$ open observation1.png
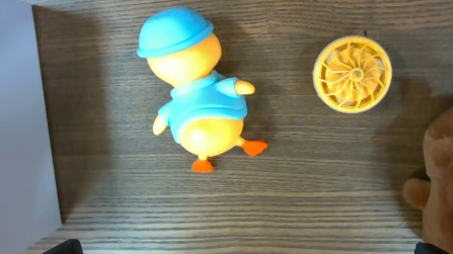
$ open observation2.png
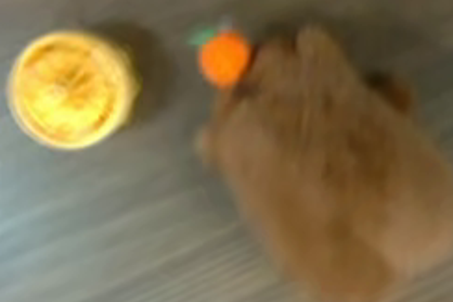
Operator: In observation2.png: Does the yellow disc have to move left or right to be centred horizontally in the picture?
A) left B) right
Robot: B) right
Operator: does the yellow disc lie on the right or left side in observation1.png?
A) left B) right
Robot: B) right
